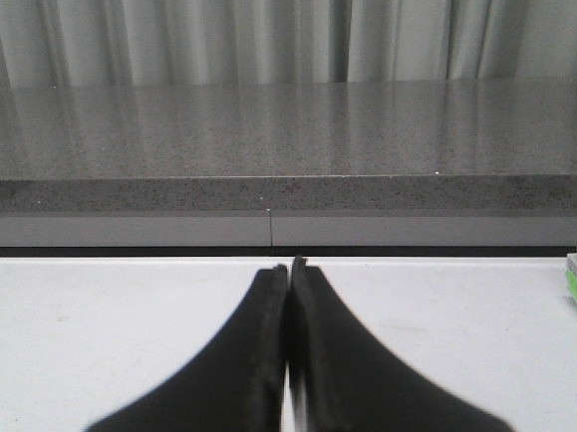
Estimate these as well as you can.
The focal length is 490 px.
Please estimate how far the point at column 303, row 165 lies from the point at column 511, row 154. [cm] 23.4 centimeters
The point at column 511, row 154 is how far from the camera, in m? 0.549 meters
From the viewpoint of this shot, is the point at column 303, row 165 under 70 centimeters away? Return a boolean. true
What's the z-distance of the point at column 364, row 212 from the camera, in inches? 20.8 inches
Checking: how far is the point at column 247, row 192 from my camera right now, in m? 0.527 meters
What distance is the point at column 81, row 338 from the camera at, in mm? 441 millimeters
